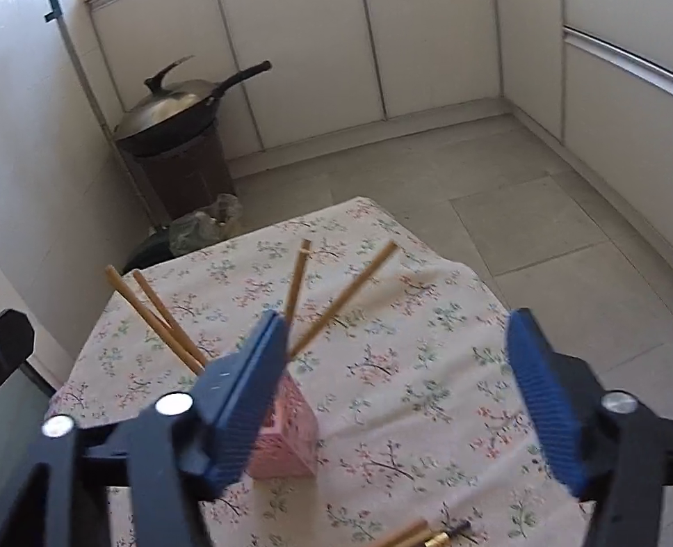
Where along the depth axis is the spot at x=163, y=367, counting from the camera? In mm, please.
515 millimeters.
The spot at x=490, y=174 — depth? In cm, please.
110.2 centimeters.
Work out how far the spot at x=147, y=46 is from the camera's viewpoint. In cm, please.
103.7 centimeters.
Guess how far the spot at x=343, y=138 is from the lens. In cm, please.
132.6 centimeters.
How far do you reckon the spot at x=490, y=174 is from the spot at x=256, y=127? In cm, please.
71.7 centimeters.
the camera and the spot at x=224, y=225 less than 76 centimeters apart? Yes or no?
No.
